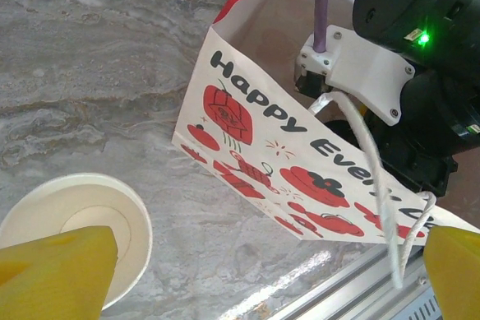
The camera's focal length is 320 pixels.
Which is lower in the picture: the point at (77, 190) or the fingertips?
the fingertips

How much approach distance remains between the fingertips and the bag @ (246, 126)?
about 132 mm

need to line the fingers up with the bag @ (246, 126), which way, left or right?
left

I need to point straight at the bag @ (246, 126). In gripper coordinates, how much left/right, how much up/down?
left: 16 mm, down: 27 mm

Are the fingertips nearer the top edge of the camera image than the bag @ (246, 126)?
no

